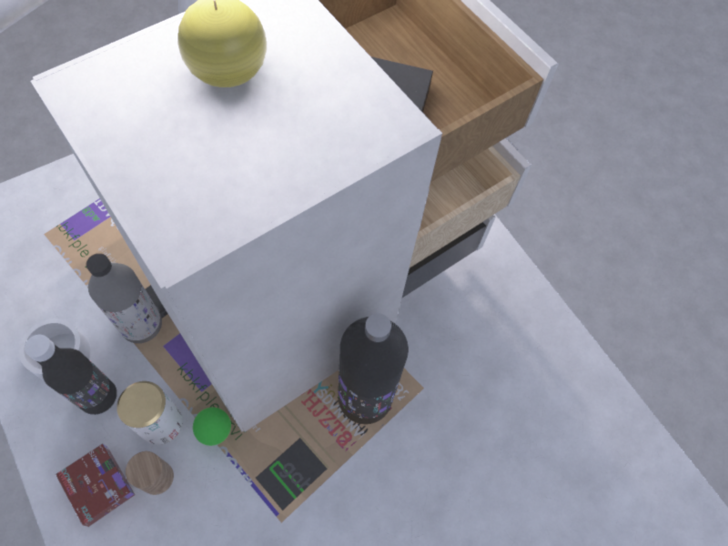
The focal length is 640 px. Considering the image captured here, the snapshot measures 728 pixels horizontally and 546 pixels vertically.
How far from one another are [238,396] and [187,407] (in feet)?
0.68

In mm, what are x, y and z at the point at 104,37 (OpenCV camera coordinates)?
(-986, -892, 2414)

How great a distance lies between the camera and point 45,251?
111.0 cm

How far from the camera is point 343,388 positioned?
2.925 feet

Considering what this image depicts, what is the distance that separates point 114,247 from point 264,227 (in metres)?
0.67

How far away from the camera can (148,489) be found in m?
0.89

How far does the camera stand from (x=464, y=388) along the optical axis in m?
1.04

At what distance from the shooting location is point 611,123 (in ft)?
7.70

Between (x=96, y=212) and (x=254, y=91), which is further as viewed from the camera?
(x=96, y=212)

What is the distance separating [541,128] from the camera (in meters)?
2.32

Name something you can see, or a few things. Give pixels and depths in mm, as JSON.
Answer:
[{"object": "cylinder", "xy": [149, 473], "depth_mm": 880}, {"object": "bottle", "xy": [370, 368], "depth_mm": 781}, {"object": "can", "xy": [149, 412], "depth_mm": 873}]

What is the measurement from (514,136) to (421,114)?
5.867 ft

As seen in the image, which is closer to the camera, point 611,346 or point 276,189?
point 276,189

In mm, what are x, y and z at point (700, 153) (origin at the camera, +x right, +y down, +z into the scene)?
(1217, -433, 2303)

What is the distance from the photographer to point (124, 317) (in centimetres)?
94.5

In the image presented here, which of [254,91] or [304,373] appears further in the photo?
[304,373]

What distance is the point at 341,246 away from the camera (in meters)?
0.66

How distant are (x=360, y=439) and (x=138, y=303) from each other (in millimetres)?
395
